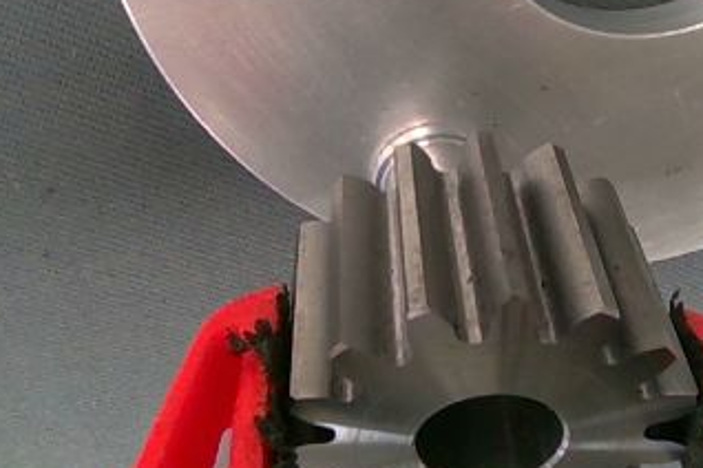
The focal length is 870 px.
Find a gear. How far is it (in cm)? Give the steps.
Position in the image: (489, 369)
Opposite edges: (293, 365), (668, 321)
Apparent span = √((668 - 293)² + (365 - 321)²) = 378 px
Physical span ≈ 3.6 cm
Depth = focal length × physical span / apparent span = 870 × 3.6 / 378 = 8.3 cm
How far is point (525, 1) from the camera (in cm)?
11.1
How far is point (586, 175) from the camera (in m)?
0.129
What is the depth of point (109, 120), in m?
0.120
